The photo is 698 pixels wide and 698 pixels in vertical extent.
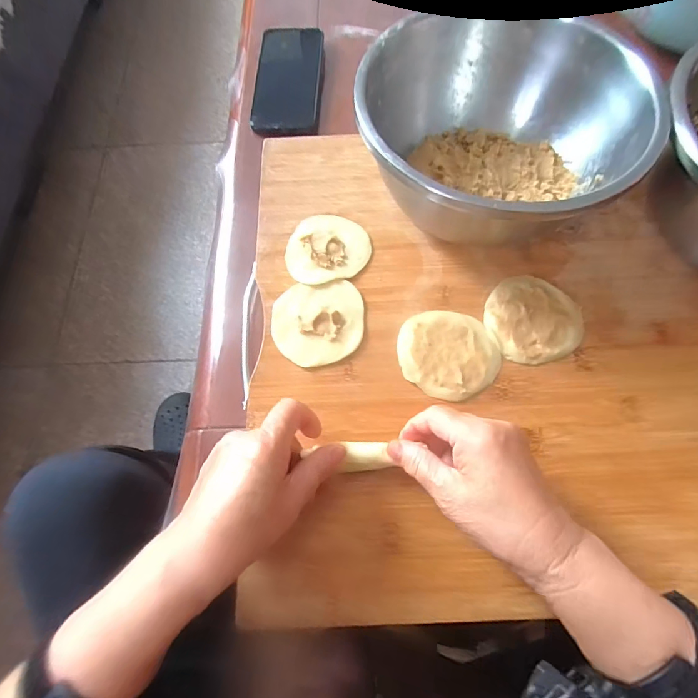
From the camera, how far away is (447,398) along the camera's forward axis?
0.334 meters

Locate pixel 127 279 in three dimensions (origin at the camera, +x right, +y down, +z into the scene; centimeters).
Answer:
(-49.9, -15.7, 94.4)

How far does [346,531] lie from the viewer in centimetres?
30.1

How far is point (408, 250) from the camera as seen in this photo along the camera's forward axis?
389mm

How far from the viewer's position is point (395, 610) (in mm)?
284

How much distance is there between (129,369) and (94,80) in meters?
0.846

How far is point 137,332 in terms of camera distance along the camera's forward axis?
34.58 inches

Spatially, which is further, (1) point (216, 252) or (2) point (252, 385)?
(1) point (216, 252)

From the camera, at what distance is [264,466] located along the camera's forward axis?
0.247 m

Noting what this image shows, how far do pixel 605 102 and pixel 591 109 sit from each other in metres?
0.016

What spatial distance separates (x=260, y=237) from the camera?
1.317ft

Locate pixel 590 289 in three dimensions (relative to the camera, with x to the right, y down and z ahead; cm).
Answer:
(21.2, -5.2, 36.8)

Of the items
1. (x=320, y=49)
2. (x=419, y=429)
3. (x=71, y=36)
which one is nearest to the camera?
(x=419, y=429)

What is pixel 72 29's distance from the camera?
1151 mm

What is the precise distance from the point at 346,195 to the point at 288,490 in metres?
0.293

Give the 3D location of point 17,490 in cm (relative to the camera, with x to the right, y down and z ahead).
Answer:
(-26.3, 11.3, 33.3)

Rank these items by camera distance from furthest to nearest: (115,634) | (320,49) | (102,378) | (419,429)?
(102,378) > (320,49) > (419,429) > (115,634)

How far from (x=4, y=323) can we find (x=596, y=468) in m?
1.032

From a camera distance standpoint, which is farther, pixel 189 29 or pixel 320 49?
pixel 189 29

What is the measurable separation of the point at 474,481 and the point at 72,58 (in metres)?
1.500

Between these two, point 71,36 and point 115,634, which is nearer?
point 115,634

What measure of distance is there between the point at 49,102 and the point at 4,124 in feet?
0.726

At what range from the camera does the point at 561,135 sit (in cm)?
40.1
